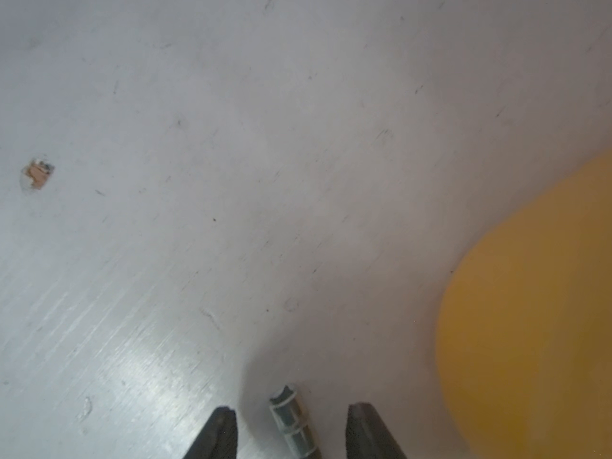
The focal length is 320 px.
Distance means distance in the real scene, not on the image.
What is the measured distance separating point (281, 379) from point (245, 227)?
46 mm

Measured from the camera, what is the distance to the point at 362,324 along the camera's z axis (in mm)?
105

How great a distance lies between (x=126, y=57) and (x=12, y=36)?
0.038 meters

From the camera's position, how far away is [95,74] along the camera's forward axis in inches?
3.71

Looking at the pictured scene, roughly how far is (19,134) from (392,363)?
0.138m

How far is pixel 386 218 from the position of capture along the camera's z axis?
4.19 inches

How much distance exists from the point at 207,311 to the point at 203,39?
8.1cm

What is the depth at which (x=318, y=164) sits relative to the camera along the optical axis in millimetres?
104

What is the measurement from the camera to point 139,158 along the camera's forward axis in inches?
3.79

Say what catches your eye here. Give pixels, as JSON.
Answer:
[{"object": "yellow storage box", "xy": [558, 331]}]

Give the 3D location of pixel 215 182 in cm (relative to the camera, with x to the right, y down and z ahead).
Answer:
(-2.9, -1.4, 9.9)

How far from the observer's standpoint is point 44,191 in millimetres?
92

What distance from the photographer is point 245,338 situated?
0.329 ft

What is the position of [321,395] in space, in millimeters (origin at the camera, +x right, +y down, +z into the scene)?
(4, 49, 103)

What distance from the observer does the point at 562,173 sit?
0.380 feet
